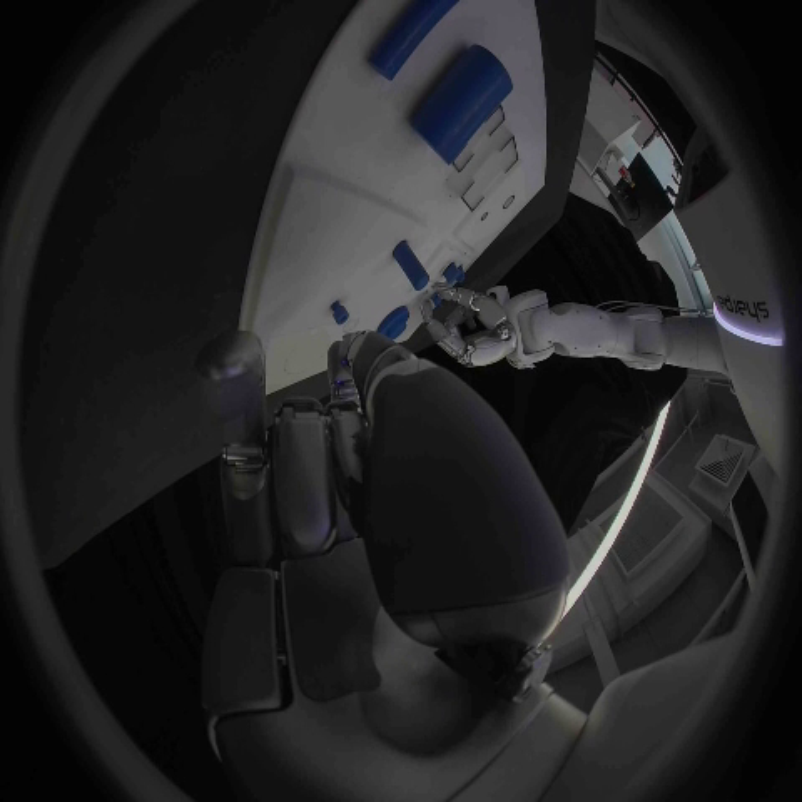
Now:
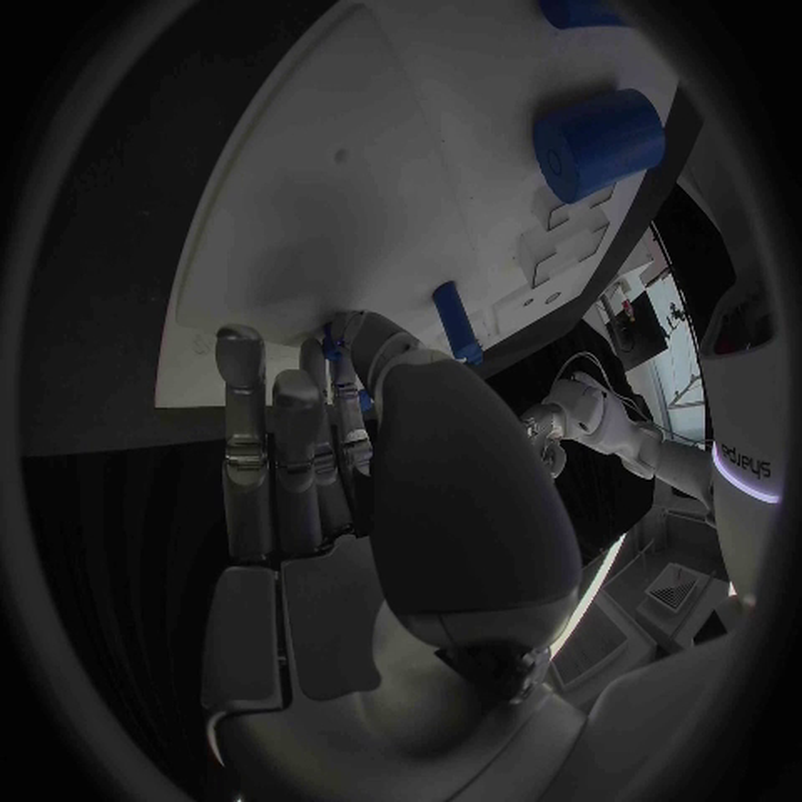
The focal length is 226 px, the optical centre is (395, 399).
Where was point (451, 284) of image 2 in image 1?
[403, 242]
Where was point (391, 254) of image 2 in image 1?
[354, 250]
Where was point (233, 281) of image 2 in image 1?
[276, 307]
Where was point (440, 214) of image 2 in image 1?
[373, 215]
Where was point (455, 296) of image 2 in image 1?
[407, 249]
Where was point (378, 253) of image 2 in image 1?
[346, 254]
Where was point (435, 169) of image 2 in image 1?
[358, 201]
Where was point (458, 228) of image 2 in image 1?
[388, 213]
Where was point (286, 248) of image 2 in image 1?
[298, 278]
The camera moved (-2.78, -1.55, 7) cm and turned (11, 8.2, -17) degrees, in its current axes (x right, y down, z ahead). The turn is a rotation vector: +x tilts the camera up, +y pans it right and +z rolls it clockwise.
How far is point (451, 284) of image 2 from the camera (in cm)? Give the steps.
Same point in image 1: (403, 242)
Lens distortion: too large to triangulate
Depth ≈ 12.7 cm
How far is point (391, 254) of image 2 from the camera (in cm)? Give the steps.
Same point in image 1: (354, 250)
Lens distortion: too large to triangulate
Depth ≈ 9.1 cm
